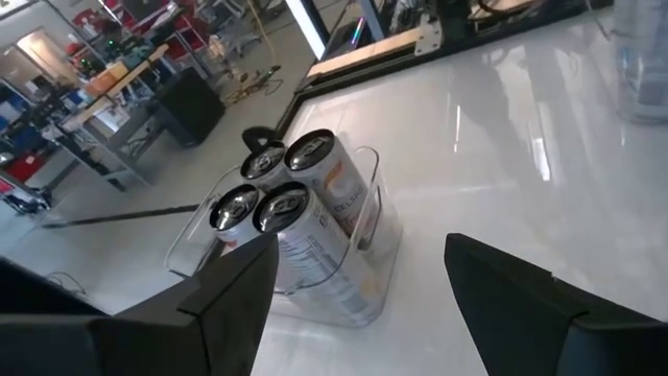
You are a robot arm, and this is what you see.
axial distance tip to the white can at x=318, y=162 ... 19 centimeters
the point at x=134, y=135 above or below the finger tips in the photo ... Above
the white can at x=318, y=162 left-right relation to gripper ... Left
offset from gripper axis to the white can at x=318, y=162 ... 3 centimeters to the left, then 2 centimeters down
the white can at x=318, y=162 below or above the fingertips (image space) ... Above
